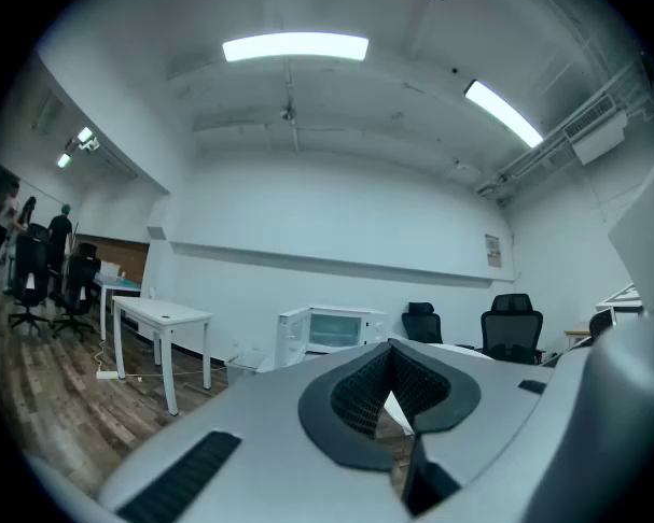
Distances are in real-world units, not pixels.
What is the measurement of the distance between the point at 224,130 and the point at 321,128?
1.433 meters

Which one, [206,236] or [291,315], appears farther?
[206,236]

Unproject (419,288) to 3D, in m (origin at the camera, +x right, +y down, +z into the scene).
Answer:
(1.213, 0.365, 1.933)

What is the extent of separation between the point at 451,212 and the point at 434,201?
347 mm

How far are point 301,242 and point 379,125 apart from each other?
1871 mm

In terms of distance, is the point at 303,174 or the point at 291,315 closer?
the point at 291,315

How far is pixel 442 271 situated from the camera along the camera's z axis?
189.7 cm

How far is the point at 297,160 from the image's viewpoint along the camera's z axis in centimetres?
207.5

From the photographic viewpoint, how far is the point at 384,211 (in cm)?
200.1

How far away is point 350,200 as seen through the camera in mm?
2002

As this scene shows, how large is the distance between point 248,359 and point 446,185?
12.535ft

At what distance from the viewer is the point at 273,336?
1773 mm

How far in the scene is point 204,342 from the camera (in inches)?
49.33

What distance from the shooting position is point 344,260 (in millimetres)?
1857

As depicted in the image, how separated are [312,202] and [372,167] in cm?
105.8

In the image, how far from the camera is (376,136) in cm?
172.8

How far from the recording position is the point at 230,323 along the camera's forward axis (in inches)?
69.75

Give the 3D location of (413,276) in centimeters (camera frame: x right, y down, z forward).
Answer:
(112.3, 19.2, 195.7)

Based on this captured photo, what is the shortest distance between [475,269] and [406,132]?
2.254m

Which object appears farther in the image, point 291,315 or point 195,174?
point 195,174

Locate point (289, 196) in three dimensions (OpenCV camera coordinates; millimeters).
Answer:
(-485, -831, 1972)
